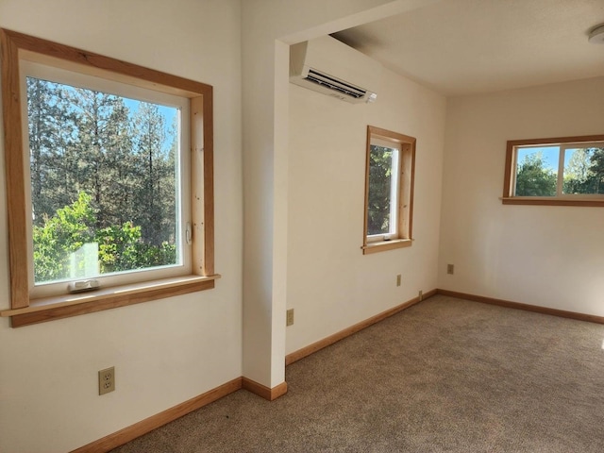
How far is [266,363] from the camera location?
2320 mm

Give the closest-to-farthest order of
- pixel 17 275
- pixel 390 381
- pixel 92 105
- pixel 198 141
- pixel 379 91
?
pixel 17 275 < pixel 92 105 < pixel 198 141 < pixel 390 381 < pixel 379 91

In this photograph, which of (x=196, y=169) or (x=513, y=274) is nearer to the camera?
(x=196, y=169)

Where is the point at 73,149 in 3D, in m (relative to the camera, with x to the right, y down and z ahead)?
(-1.06, -0.36, 1.73)

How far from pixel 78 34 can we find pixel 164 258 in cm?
115

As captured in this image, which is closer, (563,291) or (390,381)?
(390,381)

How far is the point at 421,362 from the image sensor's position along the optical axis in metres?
2.87

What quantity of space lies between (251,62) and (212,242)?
1097 mm

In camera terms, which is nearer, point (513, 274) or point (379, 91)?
point (379, 91)

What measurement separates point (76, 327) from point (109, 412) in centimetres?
48

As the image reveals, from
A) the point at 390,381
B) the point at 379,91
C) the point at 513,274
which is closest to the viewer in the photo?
the point at 390,381

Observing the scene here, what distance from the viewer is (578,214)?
3922 mm

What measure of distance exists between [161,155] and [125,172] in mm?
236

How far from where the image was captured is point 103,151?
1.84 m

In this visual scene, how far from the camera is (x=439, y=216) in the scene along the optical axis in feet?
15.8

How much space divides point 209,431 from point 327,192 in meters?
1.86

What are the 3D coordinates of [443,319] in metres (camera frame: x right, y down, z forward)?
(1.47, 0.97, 3.89)

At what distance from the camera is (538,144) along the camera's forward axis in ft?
13.6

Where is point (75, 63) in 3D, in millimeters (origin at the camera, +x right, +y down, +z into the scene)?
(-979, -705, 1616)

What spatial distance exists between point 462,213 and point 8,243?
14.8 feet

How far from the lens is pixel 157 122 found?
2.05m

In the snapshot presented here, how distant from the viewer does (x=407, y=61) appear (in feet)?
11.0

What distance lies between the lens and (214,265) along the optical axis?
224 centimetres
